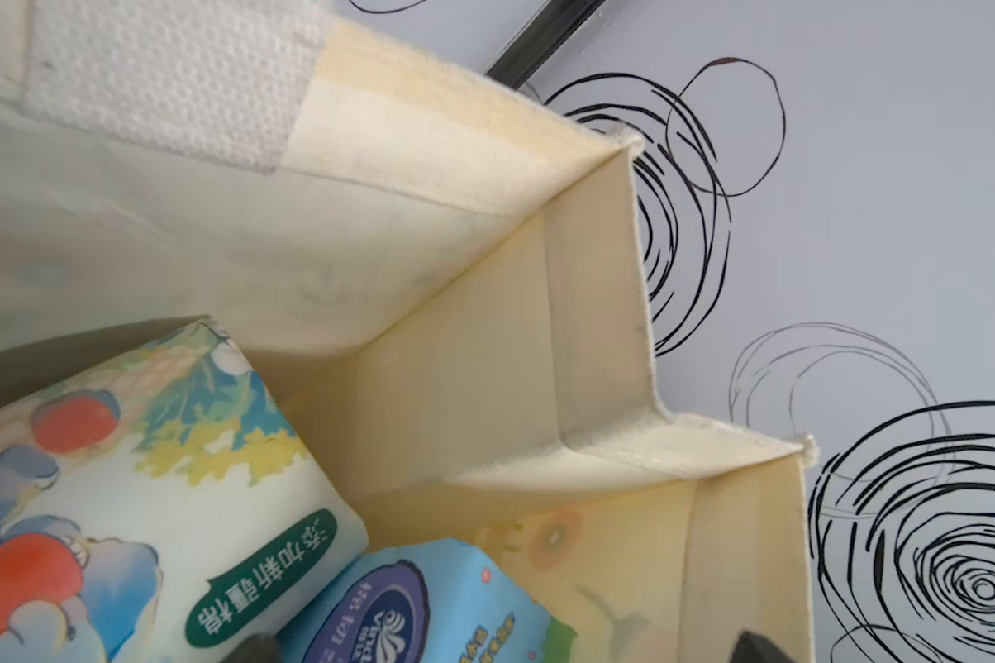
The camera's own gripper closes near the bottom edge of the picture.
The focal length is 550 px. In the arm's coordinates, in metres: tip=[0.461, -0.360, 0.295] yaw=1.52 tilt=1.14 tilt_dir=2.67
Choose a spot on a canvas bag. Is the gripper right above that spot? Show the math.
Canvas bag: pixel (87, 154)
Where the gripper would land: (317, 660)
Error right in the picture ≈ -0.080 m
Error up in the picture ≈ 0.069 m
Picture right, in the arm's axes = (cos(yaw), sin(yaw)) = (cos(1.52), sin(1.52)) = (0.051, 0.999)
Picture up, in the arm's axes = (-sin(yaw), cos(yaw)) = (-0.999, 0.051)
Move = error right × picture right + error up × picture up = -0.080 × (0.051, 0.999) + 0.069 × (-0.999, 0.051) = (-0.073, -0.076) m
Target = tip + move = (0.461, -0.360) + (-0.073, -0.076) = (0.388, -0.436) m
Length of the move = √((-0.073)² + (-0.076)²) = 0.105 m
Lined up (within 0.02 m)? 0.105 ≥ 0.02, so no
